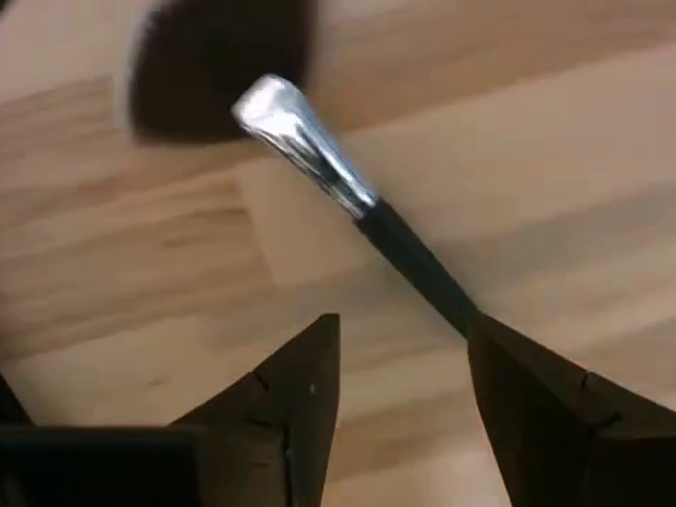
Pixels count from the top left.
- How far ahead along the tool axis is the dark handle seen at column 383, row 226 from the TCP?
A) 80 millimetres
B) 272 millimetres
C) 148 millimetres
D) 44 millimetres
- D)
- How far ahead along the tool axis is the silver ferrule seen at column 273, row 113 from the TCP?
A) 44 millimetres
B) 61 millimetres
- A)
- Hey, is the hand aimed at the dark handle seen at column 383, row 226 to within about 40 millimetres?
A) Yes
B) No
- A)
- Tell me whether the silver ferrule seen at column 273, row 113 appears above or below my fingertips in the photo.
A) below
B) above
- B)
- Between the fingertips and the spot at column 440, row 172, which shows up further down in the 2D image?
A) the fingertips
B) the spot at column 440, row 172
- A)
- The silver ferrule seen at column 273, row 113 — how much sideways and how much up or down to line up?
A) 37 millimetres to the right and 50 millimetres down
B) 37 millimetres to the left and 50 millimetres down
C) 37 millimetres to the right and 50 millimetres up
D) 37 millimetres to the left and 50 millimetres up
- D)
